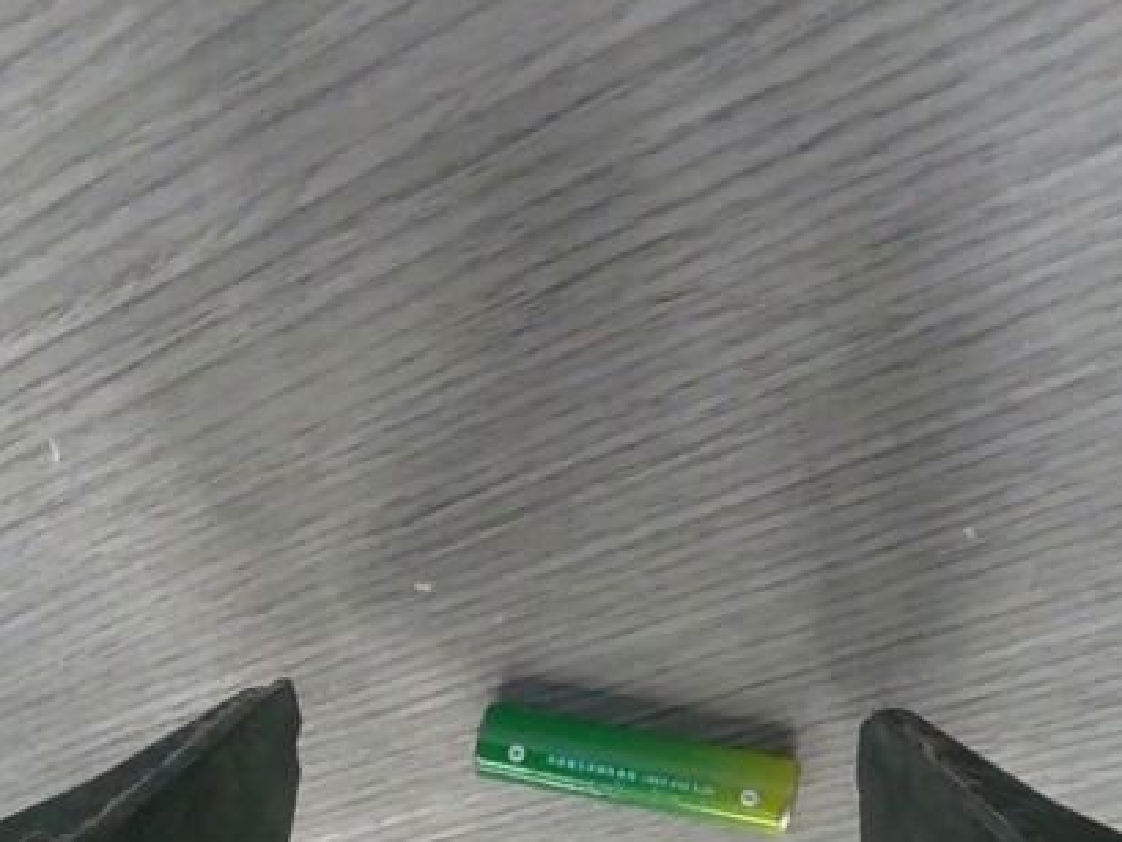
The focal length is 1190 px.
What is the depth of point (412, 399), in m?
0.147
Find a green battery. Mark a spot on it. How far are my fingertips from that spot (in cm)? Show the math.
Where the fingertips would meet: at (572, 731), depth ≈ 14.9 cm
Green battery: at (561, 755), depth ≈ 15.9 cm
Ahead = object depth − fingertip depth = 15.9 − 14.9 = 1.0 cm
Right of the fingertips ≈ -0.2 cm
Down from the fingertips ≈ 0.4 cm
Distance = √(ahead² + right² + down²) = √(1.0² + (-0.2)² + 0.4²) = 1.1 cm
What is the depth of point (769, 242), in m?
0.130
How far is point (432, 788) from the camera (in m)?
0.175
